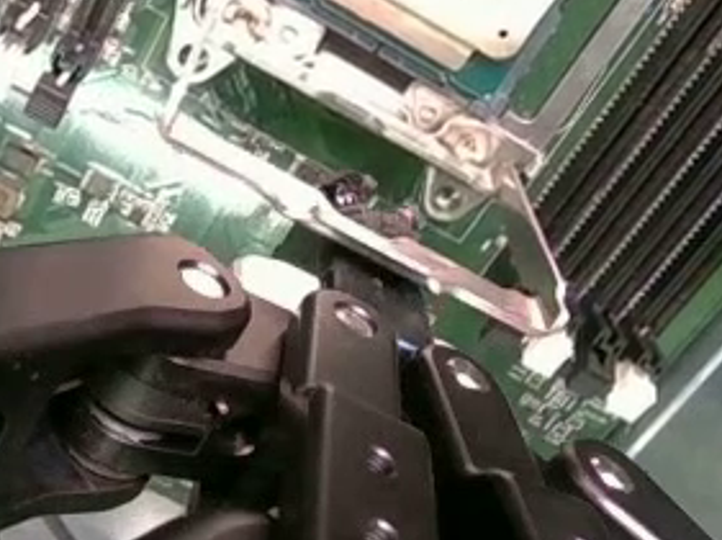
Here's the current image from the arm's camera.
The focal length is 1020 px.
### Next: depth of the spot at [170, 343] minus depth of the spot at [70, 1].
about -7.2cm

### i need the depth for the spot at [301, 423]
about 10.2cm

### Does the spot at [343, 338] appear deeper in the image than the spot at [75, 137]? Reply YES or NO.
NO

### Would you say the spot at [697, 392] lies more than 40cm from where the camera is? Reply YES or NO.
NO

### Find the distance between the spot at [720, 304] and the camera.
about 21.3cm

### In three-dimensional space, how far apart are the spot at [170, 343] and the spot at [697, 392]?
about 14.1cm

